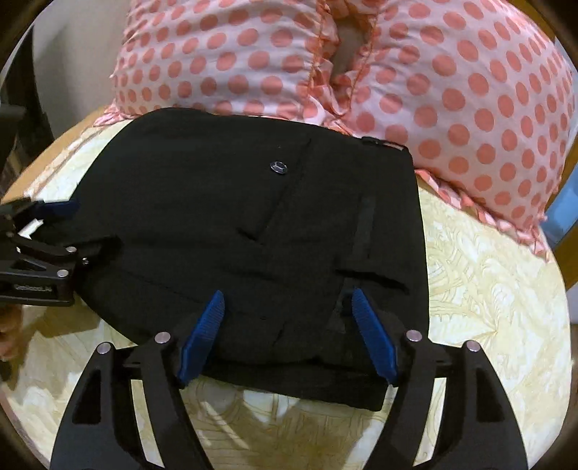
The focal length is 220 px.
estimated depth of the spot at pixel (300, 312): 10.2 cm
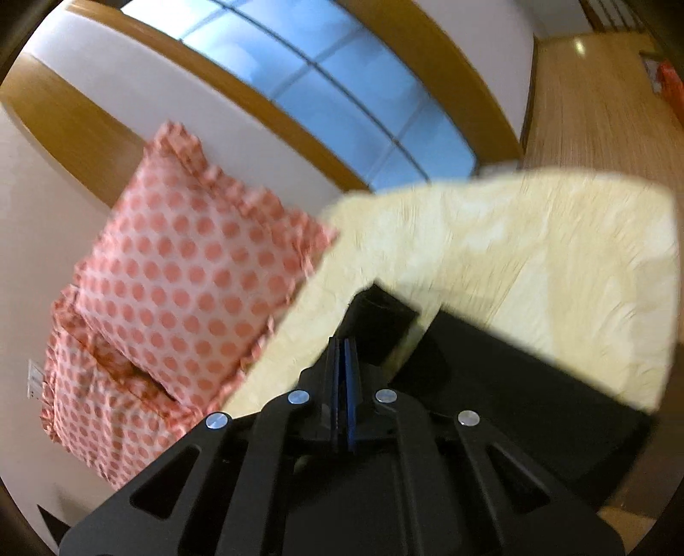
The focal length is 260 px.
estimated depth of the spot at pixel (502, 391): 11.1 cm
